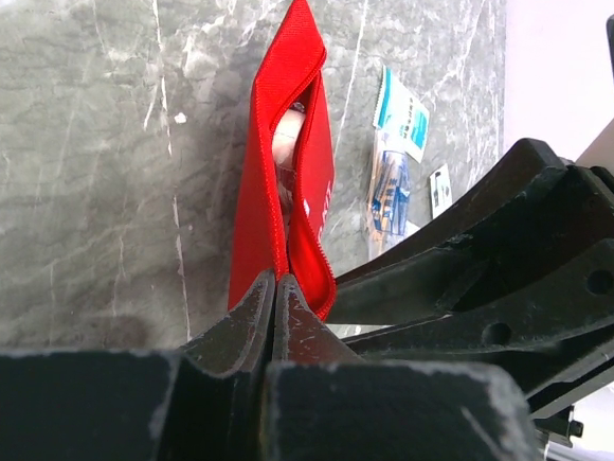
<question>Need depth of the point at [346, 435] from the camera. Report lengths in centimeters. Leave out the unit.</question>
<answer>3.0</answer>
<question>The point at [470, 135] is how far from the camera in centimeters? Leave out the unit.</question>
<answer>55.4</answer>
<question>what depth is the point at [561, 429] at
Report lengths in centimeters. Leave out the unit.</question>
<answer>39.8</answer>
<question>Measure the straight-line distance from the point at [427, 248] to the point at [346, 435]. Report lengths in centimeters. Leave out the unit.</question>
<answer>14.9</answer>
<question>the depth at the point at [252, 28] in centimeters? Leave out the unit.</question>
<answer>26.1</answer>
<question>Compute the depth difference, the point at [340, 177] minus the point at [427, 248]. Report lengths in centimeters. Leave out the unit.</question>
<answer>17.1</answer>
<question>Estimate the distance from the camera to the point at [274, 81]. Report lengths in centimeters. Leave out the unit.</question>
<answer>18.9</answer>
